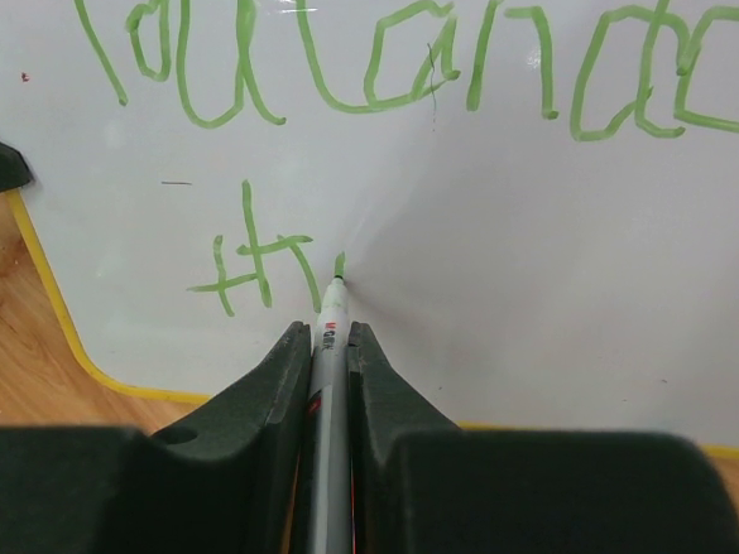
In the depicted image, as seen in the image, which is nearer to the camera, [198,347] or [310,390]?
[310,390]

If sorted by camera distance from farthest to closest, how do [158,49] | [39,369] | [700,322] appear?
[39,369] → [700,322] → [158,49]

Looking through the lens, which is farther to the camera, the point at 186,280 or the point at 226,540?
the point at 186,280

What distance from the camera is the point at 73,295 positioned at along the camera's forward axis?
0.22 metres

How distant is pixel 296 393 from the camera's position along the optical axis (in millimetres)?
103

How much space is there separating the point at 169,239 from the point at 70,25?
75 millimetres

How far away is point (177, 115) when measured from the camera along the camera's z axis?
0.555 ft

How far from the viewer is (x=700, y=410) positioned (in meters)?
0.20

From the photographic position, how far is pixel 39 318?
0.957ft

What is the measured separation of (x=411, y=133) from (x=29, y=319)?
0.814 feet

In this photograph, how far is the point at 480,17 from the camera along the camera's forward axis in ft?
0.46

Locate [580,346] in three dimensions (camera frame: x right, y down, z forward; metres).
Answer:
(0.073, 0.024, 0.192)

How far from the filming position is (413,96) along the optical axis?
0.15 meters

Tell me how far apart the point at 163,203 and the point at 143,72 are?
0.04 metres

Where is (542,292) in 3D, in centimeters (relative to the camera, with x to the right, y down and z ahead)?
(5.7, 0.5, 18.2)

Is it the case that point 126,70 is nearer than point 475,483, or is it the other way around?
point 475,483

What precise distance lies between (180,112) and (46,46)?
0.150 feet

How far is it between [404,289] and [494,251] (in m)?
0.03

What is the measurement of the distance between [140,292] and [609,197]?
0.17 m

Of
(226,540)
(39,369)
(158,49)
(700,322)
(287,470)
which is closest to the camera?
(226,540)

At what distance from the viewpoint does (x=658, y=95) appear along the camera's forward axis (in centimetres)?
14.4

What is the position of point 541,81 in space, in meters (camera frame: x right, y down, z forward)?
(0.046, -0.053, 0.147)

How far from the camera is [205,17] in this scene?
15.2 centimetres
